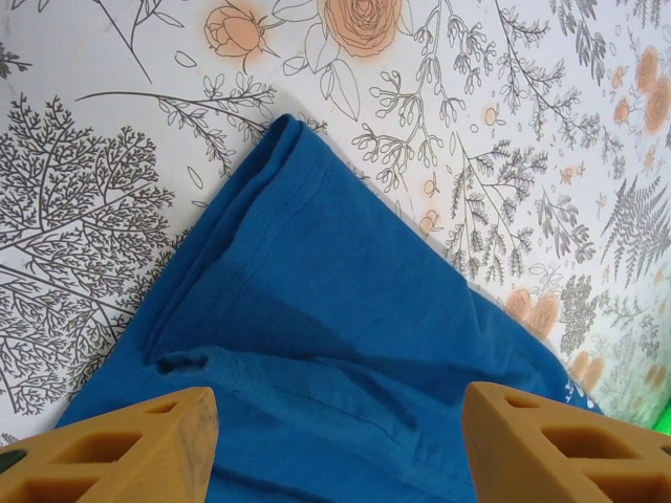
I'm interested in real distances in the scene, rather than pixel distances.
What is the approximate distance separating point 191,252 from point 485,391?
11.1 centimetres

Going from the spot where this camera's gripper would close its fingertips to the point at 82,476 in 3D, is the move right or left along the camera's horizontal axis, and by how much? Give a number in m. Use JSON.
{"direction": "left", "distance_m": 0.038}

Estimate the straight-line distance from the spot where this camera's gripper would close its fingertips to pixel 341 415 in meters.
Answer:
0.083

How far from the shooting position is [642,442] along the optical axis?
64 millimetres

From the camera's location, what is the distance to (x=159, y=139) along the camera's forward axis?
0.139 meters

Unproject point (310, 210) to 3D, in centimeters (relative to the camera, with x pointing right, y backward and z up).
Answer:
(-0.8, -16.4, 1.6)

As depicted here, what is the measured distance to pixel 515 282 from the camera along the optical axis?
0.923 feet

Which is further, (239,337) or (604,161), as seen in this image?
(604,161)

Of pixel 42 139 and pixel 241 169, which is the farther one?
pixel 241 169

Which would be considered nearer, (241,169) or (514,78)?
(241,169)

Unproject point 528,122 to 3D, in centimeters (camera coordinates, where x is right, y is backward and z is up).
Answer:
(11.7, -24.2, 7.7)

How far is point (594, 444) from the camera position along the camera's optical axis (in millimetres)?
70

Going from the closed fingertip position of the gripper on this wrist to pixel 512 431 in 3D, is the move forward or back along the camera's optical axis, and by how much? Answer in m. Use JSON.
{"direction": "back", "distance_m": 0.024}

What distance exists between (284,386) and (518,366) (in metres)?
0.208

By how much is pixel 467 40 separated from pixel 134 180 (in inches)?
6.53

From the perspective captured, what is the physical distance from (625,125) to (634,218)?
0.097 metres

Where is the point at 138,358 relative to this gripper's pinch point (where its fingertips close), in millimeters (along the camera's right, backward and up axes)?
(-72, -56, -4)

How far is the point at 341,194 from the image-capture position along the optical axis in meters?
0.169

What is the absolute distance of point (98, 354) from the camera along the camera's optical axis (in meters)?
0.147

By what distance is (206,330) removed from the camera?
160mm

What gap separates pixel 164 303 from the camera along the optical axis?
151 mm

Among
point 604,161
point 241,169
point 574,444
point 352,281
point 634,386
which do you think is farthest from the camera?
point 634,386

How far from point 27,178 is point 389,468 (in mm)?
214

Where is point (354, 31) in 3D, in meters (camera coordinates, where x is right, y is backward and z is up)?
(0.010, -0.166, 0.089)

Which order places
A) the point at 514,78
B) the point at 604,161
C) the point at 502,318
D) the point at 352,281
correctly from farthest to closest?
the point at 604,161
the point at 502,318
the point at 514,78
the point at 352,281

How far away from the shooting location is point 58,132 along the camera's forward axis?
12.3 cm

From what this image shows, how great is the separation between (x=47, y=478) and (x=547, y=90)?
0.927 feet
